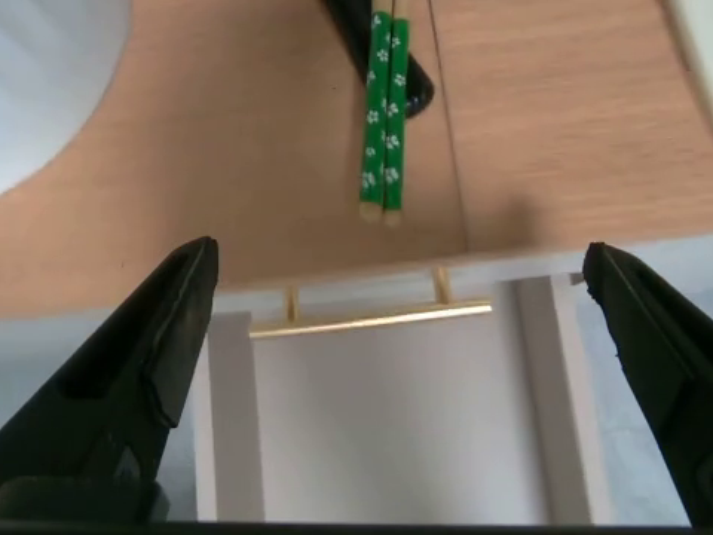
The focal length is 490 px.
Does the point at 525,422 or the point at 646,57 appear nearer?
the point at 646,57

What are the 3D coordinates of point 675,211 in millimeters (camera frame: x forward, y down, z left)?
(175, -21, -118)

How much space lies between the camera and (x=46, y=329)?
210mm

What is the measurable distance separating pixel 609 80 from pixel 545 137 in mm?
36

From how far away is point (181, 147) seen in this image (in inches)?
8.00

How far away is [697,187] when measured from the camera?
17.5 centimetres

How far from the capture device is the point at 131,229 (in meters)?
0.198

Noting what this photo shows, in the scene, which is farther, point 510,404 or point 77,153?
point 510,404

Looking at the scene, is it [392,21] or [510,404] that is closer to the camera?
[392,21]

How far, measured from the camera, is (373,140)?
0.176 m

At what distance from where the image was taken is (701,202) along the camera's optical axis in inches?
6.85

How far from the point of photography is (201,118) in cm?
20.5

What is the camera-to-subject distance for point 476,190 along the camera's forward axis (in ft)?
0.606

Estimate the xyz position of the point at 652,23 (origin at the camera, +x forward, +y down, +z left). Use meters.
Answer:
(0.187, -0.097, -0.117)

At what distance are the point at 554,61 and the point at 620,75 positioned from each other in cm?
2.6

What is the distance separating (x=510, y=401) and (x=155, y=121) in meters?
0.476

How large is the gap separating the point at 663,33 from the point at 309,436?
0.506 meters

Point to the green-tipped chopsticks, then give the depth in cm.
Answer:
(382,112), 17.8 cm
